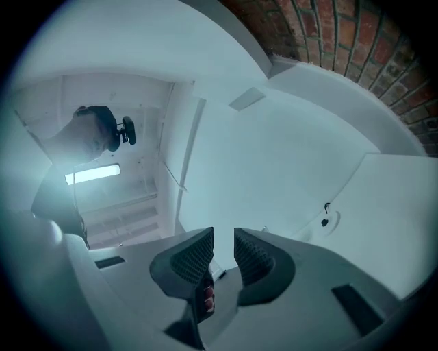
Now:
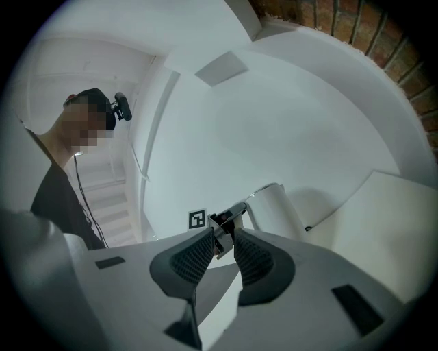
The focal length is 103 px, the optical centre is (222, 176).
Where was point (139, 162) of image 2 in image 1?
[175, 175]
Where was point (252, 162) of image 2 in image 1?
[279, 164]
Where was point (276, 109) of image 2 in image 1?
[290, 125]
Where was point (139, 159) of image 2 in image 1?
[175, 172]
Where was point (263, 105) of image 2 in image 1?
[281, 123]
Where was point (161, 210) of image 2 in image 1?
[200, 215]
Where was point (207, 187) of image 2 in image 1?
[246, 187]
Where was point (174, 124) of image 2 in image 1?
[209, 142]
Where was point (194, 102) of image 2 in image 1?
[226, 124]
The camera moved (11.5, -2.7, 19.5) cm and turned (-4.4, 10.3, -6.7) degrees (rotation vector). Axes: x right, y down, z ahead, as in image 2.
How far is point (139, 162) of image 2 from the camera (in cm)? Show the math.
In image 1: (175, 175)
Lens distortion: too large to triangulate
Estimated depth ≈ 107.2 cm
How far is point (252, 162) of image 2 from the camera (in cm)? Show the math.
In image 1: (279, 164)
Lens distortion: small
With the camera's turn undone = (279, 164) rotated by (4.4, -10.3, 6.7) degrees = (259, 162)
Disparity in x = 259 - 252 = 7 px, too small to triangulate
Estimated depth ≈ 42.5 cm
